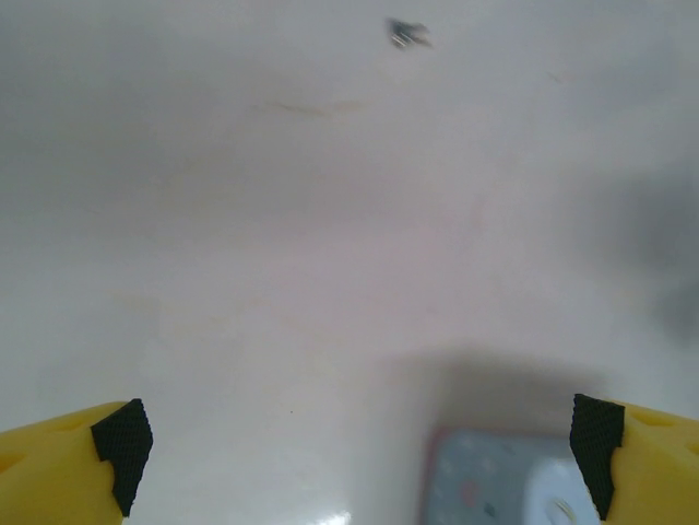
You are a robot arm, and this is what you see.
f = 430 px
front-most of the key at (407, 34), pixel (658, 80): The key at (407, 34).
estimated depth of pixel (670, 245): 40.3 centimetres.
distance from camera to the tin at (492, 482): 20.8 centimetres.
